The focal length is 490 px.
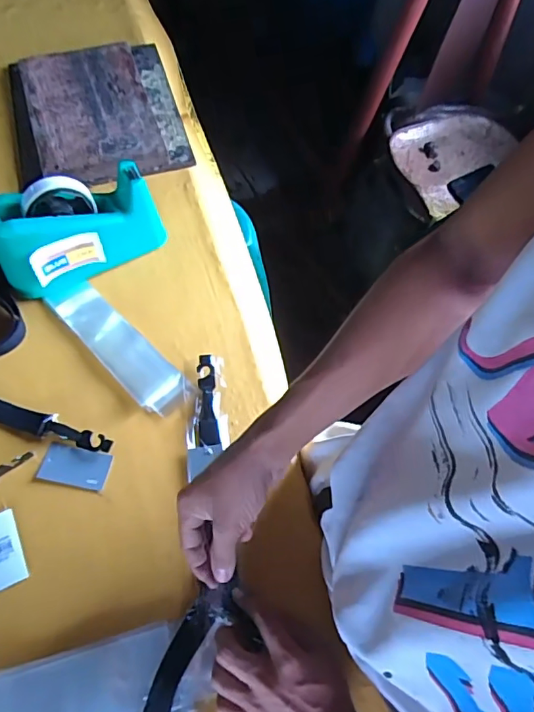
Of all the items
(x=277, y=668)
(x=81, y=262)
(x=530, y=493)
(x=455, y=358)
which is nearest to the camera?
(x=530, y=493)

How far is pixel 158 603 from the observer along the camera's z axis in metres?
0.481

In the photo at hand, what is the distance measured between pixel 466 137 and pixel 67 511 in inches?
48.54

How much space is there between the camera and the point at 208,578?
1.425 feet

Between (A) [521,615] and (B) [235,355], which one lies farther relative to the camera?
(B) [235,355]

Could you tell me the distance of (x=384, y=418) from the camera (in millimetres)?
407

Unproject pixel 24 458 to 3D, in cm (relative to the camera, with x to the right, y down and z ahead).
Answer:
(-25.7, 10.9, 52.3)

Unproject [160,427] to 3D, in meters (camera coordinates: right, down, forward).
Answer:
(-0.121, 0.081, 0.560)

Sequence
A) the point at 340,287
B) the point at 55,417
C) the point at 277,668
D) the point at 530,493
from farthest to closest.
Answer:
the point at 340,287 → the point at 55,417 → the point at 277,668 → the point at 530,493

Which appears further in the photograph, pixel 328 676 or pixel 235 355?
pixel 235 355

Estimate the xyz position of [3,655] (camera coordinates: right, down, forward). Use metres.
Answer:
(-0.240, 0.273, 0.450)

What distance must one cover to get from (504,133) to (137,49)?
0.917 m

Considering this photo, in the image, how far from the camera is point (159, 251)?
0.661 metres

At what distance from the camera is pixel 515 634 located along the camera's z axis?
0.225m

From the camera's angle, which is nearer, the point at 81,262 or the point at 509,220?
the point at 509,220

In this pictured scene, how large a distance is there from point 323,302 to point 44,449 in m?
1.279

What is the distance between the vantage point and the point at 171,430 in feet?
1.841

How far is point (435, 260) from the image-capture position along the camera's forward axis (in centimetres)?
38.8

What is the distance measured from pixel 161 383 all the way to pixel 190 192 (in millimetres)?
307

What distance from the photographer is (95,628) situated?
18.47 inches

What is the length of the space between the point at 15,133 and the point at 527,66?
1.482m

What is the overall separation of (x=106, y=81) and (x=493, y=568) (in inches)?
33.04

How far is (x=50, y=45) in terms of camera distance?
903 millimetres
